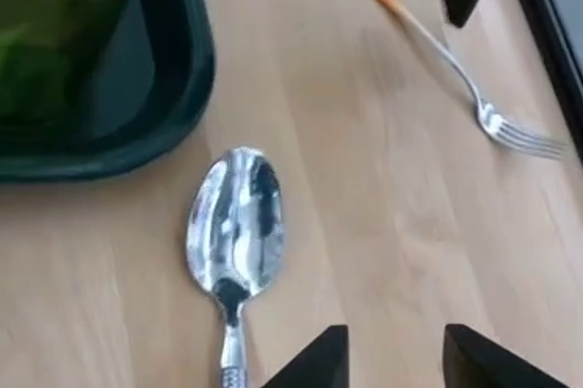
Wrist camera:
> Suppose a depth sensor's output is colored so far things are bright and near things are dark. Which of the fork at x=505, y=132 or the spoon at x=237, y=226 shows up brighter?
the fork
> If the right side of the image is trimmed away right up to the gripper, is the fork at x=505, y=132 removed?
yes
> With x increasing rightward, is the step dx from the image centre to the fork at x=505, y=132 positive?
yes
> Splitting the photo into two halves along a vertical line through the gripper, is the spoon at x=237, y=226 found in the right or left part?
left
